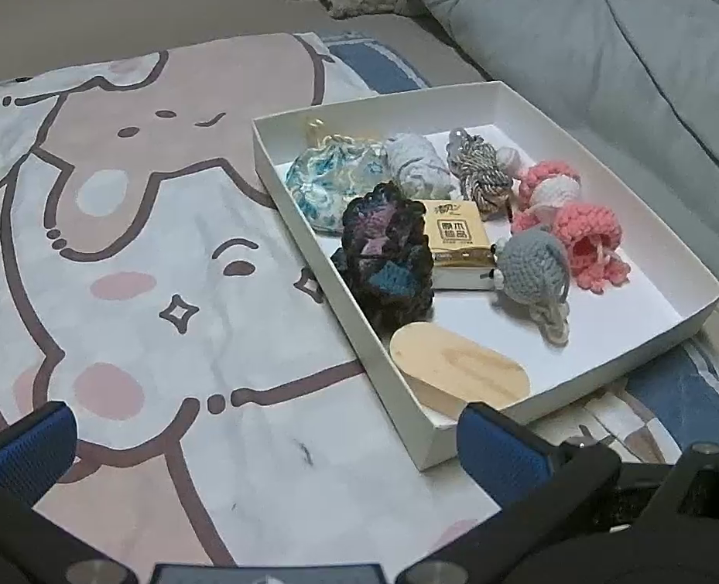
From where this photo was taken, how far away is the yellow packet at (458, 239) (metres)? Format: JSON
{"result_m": 0.414}
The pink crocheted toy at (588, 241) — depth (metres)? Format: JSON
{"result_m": 0.419}
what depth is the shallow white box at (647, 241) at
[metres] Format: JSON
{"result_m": 0.441}
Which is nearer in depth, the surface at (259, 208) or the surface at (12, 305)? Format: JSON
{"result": "surface at (12, 305)"}
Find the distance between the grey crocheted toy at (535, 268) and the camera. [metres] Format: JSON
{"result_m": 0.371}
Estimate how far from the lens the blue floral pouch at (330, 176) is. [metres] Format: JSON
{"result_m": 0.452}
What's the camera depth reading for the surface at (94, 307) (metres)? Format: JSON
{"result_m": 0.380}
